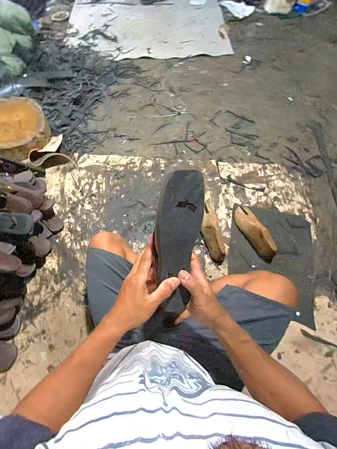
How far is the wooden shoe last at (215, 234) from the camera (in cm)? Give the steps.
Edges: (204, 203), (222, 263)
Physical span ≈ 25.1 cm
Span in pixels = √((222 − 204)² + (263 − 203)²) = 63 px
Focal length ≈ 190 px
Depth = focal length × physical span / span in pixels = 190 × 25.1 / 63 = 75.7 cm
